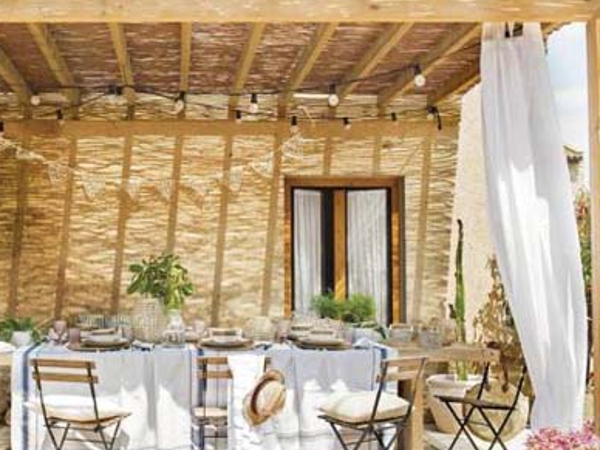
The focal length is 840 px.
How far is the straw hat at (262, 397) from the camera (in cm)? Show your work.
Edge pixels: (283, 376), (249, 423)
True span ≈ 31.3 cm
Span in pixels = sqrt((283 - 249)^2 + (423 - 376)^2) = 58 px
Distance = focal length * true span / span in pixels = 840 * 31.3 / 58 = 453.3 cm
